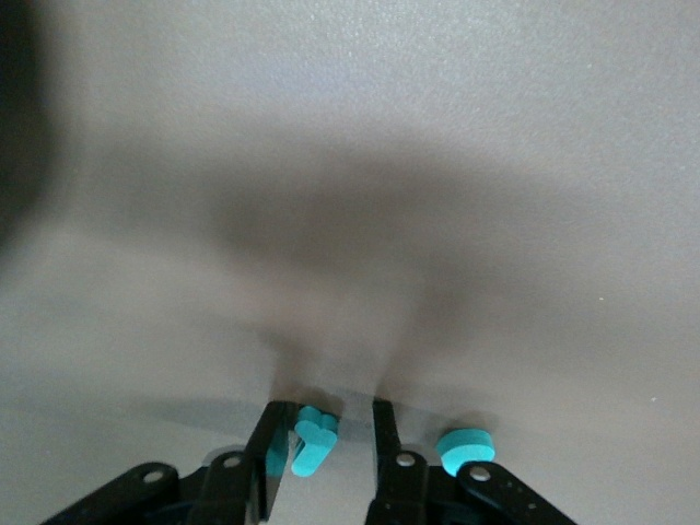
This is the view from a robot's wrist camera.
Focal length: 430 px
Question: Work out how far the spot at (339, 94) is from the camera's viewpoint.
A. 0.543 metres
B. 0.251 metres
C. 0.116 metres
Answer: C

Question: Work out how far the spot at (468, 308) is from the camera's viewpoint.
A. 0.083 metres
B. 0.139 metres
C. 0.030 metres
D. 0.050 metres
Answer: B

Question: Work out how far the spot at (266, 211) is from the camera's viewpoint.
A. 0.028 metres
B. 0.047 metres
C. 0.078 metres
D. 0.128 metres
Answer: D

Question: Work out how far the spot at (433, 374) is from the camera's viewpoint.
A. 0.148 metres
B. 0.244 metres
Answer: A

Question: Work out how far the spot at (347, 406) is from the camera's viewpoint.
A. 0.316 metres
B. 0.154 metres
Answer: B

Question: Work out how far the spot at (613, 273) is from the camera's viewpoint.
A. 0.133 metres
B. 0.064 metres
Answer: A

